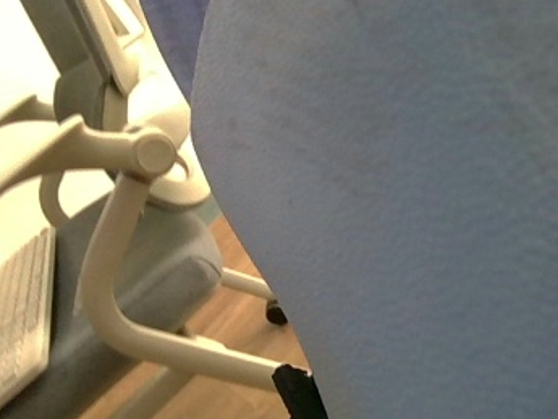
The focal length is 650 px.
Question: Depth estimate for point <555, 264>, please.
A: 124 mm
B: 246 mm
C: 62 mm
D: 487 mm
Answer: C

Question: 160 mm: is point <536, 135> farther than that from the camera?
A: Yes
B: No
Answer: B

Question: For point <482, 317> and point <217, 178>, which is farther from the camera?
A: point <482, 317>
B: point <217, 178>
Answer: B

